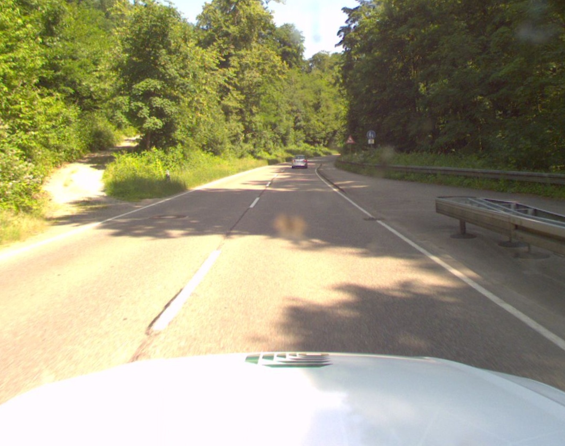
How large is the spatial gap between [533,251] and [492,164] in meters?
15.0

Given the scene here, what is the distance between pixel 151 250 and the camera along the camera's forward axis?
8.92 metres

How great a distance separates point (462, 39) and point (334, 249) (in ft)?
65.8

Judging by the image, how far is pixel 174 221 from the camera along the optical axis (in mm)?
13056

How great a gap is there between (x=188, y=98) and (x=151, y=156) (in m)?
7.75

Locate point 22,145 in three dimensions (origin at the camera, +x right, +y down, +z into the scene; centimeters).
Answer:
(-918, -271, 1799)

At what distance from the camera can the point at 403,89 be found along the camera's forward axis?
40.5 m

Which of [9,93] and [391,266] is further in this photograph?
[9,93]

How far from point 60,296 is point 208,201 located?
12.9 m

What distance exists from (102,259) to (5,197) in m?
7.93

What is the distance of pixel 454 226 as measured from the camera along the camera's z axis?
1132cm

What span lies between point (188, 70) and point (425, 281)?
24933 millimetres

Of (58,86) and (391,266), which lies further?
(58,86)

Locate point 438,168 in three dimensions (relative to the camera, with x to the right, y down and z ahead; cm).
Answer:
(718, -253, 2364)

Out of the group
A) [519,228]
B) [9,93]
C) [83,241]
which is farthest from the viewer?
[9,93]

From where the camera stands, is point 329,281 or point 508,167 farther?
point 508,167

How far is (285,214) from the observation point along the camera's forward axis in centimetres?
1440

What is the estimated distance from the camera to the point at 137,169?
25046 mm

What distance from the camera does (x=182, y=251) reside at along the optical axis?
887 cm

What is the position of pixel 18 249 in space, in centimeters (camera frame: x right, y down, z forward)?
(-462, 42, 916)

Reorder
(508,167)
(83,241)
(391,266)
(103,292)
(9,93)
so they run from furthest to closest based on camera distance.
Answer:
(508,167) > (9,93) > (83,241) > (391,266) > (103,292)

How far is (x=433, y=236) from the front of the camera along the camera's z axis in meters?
10.0

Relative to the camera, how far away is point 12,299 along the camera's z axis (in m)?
5.97
